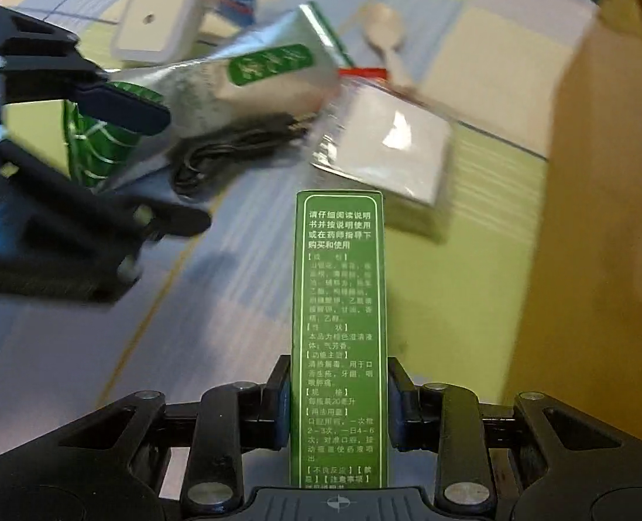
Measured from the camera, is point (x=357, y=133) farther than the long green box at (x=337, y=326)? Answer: yep
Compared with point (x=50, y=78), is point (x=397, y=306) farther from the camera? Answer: yep
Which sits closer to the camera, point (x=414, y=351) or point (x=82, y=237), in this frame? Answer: Looks like point (x=82, y=237).
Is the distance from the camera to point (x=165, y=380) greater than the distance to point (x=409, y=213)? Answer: nope
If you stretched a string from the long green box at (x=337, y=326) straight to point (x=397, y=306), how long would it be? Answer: Estimated: 4.0 inches.
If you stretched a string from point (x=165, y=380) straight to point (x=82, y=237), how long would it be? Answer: Just about 3.8 inches.
